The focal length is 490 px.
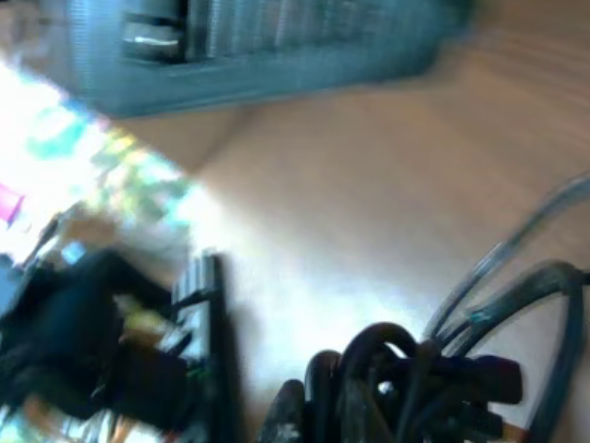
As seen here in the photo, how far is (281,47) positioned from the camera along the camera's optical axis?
0.108 m

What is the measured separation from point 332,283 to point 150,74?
278 mm

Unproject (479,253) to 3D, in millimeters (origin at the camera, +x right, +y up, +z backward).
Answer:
(105, -18, -271)

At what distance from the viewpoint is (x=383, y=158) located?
1.336ft

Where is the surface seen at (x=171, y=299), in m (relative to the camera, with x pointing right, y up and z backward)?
(-0.126, -0.081, -0.508)

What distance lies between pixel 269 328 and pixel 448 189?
0.188 metres

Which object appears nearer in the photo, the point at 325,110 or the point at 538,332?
the point at 538,332

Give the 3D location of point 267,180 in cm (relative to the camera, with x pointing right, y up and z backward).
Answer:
(-3.1, 4.8, -59.2)

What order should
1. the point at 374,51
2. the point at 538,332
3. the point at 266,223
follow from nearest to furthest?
the point at 374,51 < the point at 538,332 < the point at 266,223

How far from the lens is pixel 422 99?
0.407 metres

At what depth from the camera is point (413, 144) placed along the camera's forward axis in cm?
38.3

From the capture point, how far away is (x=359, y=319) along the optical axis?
0.323 m

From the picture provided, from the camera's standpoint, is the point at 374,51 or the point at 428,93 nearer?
the point at 374,51

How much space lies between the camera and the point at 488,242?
0.882ft

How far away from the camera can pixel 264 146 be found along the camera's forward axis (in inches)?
26.30

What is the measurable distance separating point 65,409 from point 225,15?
30.6cm

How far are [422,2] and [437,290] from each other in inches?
8.27

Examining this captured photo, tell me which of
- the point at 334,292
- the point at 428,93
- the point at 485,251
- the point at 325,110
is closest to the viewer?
the point at 485,251

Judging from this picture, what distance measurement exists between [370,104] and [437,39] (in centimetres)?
39.2

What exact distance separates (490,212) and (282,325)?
0.191 meters

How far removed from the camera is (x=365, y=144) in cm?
44.4

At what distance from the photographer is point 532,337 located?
21.9 centimetres

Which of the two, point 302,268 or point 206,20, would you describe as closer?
point 206,20
